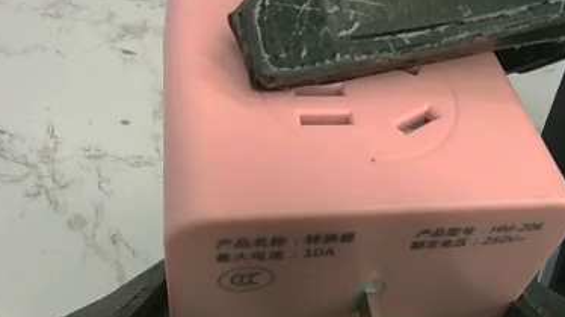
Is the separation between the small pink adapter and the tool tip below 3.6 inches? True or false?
true
